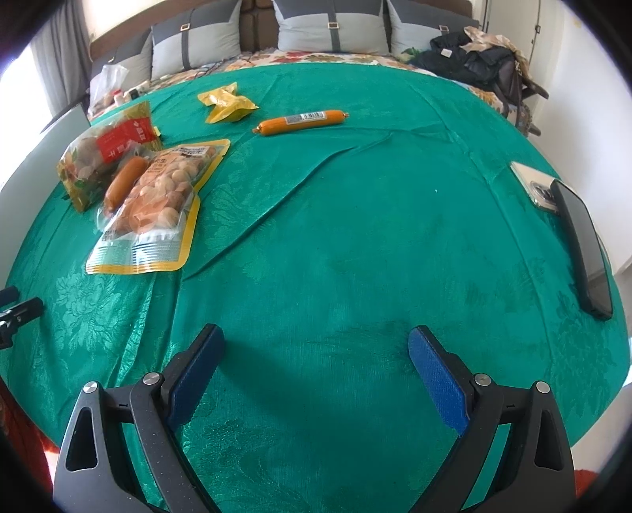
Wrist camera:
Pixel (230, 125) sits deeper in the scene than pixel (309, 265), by 10.2 centimeters.
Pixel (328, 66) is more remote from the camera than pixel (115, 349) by 29.6 centimeters.
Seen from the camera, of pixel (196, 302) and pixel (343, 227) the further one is pixel (343, 227).
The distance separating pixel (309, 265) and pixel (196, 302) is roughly 6.8 centimeters.
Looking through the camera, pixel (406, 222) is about 15.5 centimeters away.
